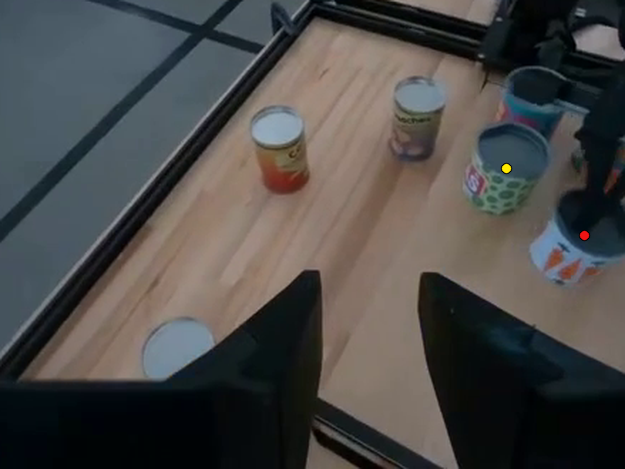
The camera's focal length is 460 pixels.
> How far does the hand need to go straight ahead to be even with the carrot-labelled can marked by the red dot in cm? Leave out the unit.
23.4
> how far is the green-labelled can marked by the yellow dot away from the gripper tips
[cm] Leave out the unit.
32.1
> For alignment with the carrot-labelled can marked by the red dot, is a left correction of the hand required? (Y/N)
N
